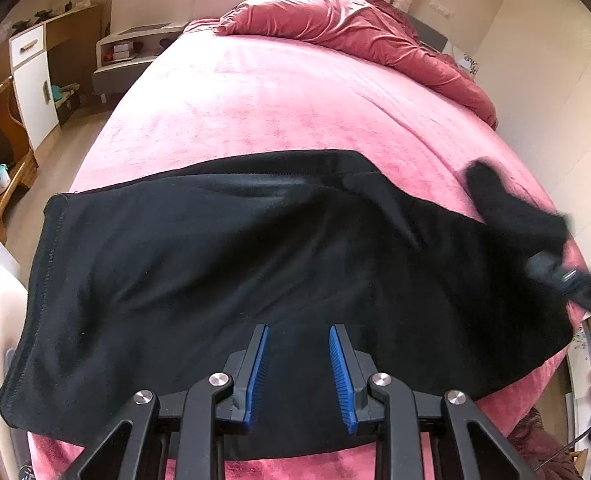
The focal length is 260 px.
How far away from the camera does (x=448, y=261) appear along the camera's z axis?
22.4 cm

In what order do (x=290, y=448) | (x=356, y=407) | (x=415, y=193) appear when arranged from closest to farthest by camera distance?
(x=356, y=407), (x=290, y=448), (x=415, y=193)

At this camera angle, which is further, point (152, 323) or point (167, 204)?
point (167, 204)

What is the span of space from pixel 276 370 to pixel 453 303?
173mm

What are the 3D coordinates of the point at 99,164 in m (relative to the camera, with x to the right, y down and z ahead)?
(-0.230, -0.095, 0.225)

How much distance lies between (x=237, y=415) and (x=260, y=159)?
0.626 ft

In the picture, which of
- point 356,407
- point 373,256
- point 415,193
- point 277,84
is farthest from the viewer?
point 277,84

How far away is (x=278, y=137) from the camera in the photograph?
28.9 centimetres

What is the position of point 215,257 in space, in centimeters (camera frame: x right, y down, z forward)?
(-5.2, 1.1, 16.1)

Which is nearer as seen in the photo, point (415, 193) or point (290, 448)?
point (290, 448)

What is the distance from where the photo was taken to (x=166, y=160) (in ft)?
0.78

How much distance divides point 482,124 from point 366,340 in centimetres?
138.1

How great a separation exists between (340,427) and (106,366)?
0.497 ft

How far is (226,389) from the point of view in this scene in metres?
0.07

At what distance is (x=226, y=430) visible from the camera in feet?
0.20

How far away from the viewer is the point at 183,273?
151mm

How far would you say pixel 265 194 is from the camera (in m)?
0.19

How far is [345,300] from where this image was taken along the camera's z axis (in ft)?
0.57

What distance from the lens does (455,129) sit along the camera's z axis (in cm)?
59.7

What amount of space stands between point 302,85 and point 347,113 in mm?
117

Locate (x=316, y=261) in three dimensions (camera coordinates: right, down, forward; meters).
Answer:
(0.015, 0.016, 0.186)

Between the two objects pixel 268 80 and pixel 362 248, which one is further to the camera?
pixel 268 80

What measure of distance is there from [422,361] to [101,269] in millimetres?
243
